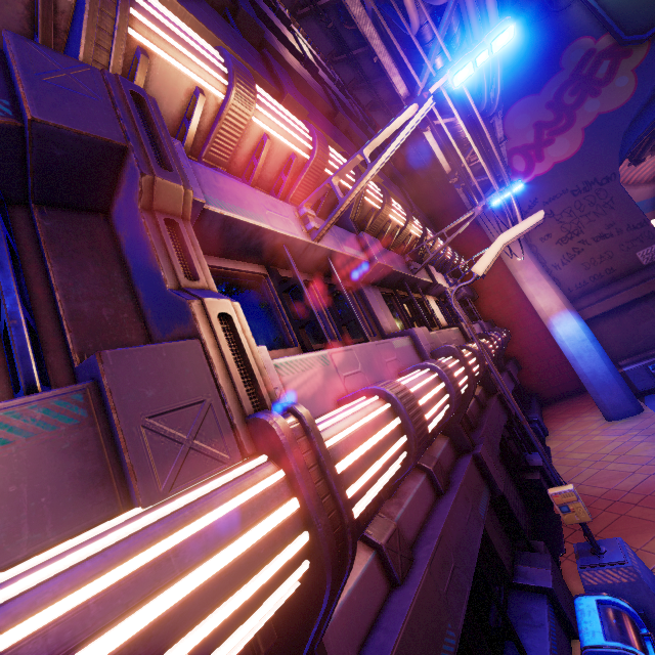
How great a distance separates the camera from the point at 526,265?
49.4 ft

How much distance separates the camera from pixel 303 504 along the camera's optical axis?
1692 millimetres

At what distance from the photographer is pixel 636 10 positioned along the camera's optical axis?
13.8 metres

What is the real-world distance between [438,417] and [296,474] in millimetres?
2775

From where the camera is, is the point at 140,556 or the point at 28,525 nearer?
the point at 140,556

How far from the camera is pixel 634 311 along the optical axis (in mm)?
14281

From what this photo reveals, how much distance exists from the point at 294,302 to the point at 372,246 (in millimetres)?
2605

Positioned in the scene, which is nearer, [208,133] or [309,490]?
[309,490]

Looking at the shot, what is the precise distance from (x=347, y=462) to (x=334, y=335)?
328 cm

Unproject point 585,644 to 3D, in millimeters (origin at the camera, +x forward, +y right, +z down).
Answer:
(3736, 2948, 3614)

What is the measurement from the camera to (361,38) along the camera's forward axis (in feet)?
32.8

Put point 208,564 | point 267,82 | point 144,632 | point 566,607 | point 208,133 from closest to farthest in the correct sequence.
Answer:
point 144,632
point 208,564
point 208,133
point 566,607
point 267,82

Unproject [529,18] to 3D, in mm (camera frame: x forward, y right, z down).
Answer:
(16000, 9875, -15075)

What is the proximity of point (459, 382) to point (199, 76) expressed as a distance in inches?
215

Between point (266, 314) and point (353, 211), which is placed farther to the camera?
point (353, 211)

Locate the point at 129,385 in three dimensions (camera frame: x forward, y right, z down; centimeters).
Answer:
(158, -96, 28)

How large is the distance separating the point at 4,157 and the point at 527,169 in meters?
20.1

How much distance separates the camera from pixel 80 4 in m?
2.75

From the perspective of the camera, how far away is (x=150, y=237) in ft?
7.28

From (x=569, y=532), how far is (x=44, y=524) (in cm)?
984

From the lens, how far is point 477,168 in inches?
524

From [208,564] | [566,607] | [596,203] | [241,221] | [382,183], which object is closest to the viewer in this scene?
[208,564]

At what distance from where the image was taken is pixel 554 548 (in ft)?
23.5
